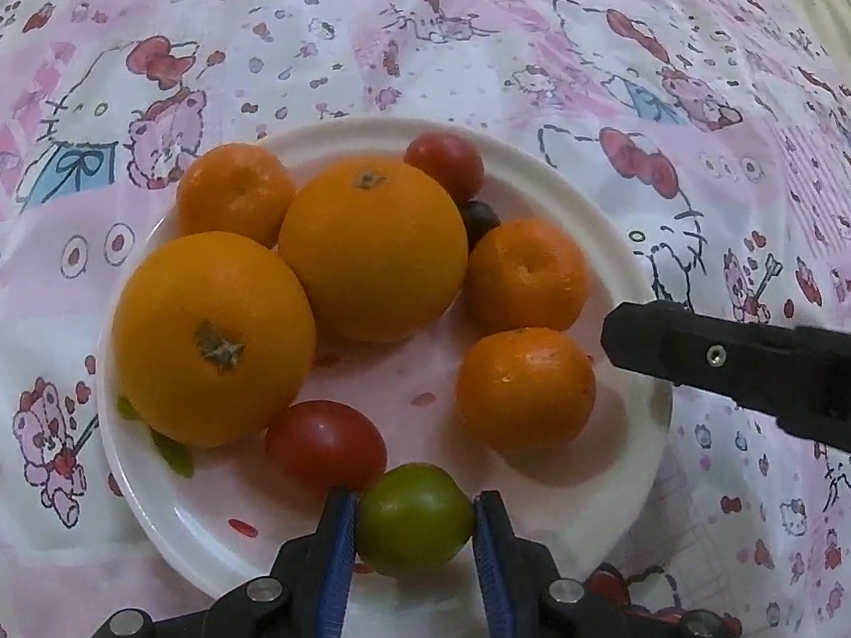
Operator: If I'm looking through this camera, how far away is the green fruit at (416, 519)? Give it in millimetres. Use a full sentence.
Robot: The z-distance from the camera to the green fruit at (416, 519) is 112 millimetres.
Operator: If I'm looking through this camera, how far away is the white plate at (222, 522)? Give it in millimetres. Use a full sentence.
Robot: The z-distance from the camera to the white plate at (222, 522) is 128 millimetres.
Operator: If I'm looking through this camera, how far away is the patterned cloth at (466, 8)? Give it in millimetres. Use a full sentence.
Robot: The z-distance from the camera to the patterned cloth at (466, 8) is 228 millimetres.
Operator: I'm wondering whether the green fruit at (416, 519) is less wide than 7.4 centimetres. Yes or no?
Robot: yes
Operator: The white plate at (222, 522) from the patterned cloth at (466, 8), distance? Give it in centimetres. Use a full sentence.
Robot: In the real scene, the white plate at (222, 522) and the patterned cloth at (466, 8) are separated by 31.7 centimetres, point to point.
